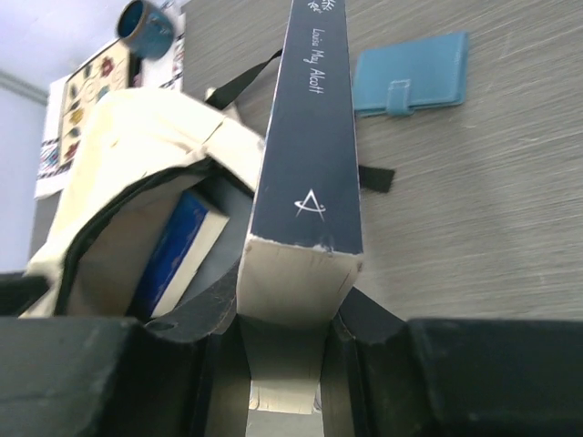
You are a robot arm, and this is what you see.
How far from the camera would you say the bag at (136, 136) is, in millimeters?
=> About 473 mm
At which pixel can you see a thick book, and how far away, in millimeters?
=> (305, 136), 90 mm
which one closer to camera, the blue book at (178, 249) or point (77, 91)?
=> The blue book at (178, 249)
